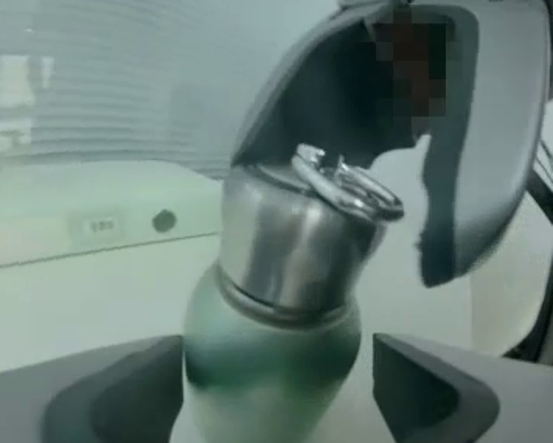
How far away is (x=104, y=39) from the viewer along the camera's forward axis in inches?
11.97

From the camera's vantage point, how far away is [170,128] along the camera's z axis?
475mm

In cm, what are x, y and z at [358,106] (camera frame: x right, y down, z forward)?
(4.4, -6.3, 11.7)

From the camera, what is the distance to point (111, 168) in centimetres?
32.2

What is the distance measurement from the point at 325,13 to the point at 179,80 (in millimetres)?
584

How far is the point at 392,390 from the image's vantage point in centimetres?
6.5

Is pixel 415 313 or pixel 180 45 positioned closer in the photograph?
pixel 415 313

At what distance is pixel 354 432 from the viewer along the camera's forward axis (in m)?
0.112

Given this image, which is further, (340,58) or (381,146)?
(381,146)

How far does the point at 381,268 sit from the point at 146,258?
1.022ft

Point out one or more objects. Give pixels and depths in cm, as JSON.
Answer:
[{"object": "travel cup", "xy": [266, 367], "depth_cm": 6.4}]

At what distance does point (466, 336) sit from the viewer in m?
0.204

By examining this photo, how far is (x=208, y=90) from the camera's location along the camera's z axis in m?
0.502

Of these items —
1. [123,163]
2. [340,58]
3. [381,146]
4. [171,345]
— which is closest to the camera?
[171,345]

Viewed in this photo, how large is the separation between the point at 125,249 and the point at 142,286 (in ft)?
0.226

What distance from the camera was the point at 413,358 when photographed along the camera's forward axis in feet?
0.197

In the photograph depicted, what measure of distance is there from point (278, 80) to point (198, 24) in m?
0.505

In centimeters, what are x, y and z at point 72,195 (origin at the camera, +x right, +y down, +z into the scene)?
(-22.2, -3.0, 20.9)
